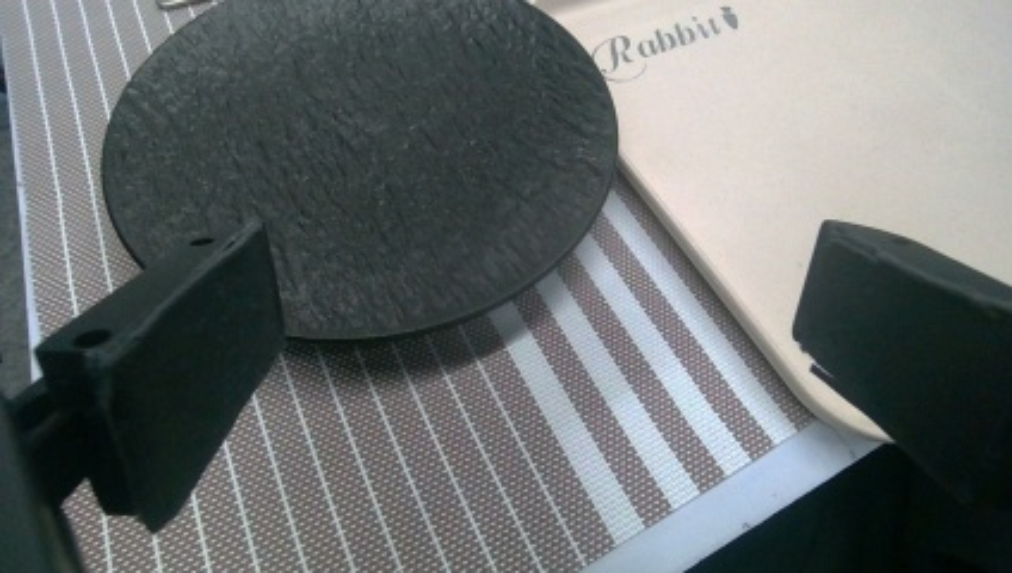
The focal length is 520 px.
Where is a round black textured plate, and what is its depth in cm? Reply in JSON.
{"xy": [395, 125], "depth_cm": 23.1}
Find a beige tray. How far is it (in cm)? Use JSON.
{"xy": [824, 113], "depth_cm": 26.0}
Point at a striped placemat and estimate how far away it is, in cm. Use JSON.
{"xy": [490, 445], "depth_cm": 17.6}
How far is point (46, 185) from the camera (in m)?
0.22
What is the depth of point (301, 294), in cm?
17.9
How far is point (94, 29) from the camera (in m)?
0.27
